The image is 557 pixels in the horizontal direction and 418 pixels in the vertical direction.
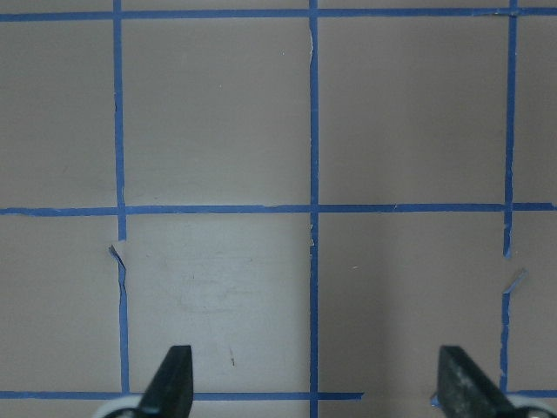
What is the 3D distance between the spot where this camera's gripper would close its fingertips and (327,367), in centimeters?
38.2

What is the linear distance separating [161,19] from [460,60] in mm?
368

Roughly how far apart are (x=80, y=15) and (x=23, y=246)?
11.58 inches

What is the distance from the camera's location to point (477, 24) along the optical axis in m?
0.488

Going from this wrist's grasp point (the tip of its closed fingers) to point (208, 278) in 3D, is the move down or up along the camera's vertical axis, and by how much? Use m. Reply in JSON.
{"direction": "down", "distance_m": 0.029}

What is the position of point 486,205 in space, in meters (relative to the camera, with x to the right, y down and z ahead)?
(0.254, -0.004, 0.500)

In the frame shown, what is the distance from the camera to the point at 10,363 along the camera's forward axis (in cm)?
51.2

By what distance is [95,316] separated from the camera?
50.8 centimetres

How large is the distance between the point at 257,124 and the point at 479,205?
0.294 m

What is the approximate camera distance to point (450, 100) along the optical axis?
0.493 meters

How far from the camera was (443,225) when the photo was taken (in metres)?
0.502

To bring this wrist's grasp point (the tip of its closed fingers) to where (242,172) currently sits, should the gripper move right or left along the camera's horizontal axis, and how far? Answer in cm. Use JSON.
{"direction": "left", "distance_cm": 6.1}

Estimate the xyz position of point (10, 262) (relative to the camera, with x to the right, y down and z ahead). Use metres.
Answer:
(-0.343, 0.068, 0.505)

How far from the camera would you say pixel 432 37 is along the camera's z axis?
489 mm

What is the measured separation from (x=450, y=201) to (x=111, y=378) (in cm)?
48.2

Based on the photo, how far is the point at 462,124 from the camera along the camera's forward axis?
49.5 centimetres

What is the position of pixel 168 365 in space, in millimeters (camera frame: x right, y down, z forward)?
(-37, 50, 129)

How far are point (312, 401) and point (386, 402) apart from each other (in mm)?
95

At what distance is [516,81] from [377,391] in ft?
1.389

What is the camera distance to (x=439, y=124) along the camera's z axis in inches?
19.47

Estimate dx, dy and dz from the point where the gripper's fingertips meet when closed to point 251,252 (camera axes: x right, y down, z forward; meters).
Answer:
(-0.050, -0.004, 0.343)

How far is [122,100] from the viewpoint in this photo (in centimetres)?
49.4
